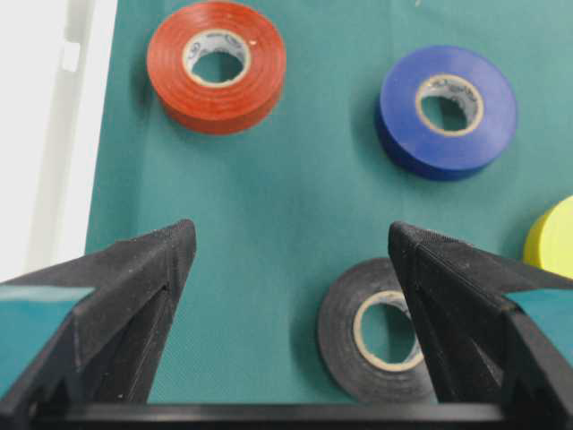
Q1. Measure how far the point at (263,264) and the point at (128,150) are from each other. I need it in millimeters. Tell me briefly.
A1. roughly 95 mm

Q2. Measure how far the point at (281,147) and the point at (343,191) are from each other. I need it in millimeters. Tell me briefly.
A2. roughly 41 mm

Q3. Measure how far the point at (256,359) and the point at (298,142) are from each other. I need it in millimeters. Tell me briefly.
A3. roughly 118 mm

